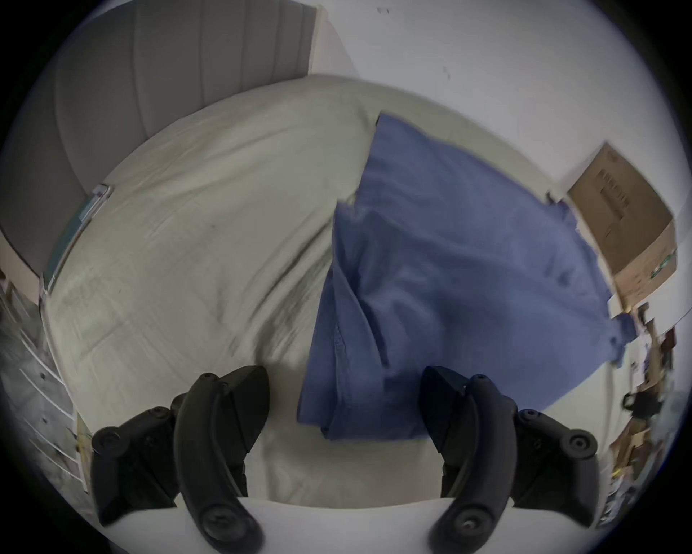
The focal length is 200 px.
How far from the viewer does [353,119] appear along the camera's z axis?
0.229 meters

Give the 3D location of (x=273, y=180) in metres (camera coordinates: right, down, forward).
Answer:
(-0.056, -0.075, 0.139)

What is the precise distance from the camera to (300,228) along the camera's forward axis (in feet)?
0.393

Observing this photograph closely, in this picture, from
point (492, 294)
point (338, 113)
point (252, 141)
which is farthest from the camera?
point (338, 113)

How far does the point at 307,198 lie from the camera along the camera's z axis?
135 millimetres

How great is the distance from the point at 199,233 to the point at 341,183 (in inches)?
4.29

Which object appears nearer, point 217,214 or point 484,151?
point 217,214

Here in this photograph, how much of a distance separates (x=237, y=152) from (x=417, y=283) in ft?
0.639

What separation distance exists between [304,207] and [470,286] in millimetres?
124

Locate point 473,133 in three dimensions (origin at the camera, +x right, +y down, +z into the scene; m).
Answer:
(0.317, -0.360, 0.362)

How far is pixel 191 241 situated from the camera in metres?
0.103

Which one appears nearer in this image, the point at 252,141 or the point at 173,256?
the point at 173,256

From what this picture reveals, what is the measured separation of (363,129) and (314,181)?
14.1 cm

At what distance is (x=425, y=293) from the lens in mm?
122

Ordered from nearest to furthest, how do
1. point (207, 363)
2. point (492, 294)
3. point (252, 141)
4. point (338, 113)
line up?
point (207, 363), point (492, 294), point (252, 141), point (338, 113)

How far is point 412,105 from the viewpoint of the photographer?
1.192ft

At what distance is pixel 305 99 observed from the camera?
0.852 ft

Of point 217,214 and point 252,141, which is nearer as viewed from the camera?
point 217,214

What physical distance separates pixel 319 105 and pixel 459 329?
354mm

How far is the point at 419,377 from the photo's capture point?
0.101 m

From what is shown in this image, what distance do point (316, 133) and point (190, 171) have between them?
0.451 ft

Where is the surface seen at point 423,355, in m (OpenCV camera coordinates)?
(0.044, 0.044, 0.107)

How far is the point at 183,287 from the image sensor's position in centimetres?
8.9
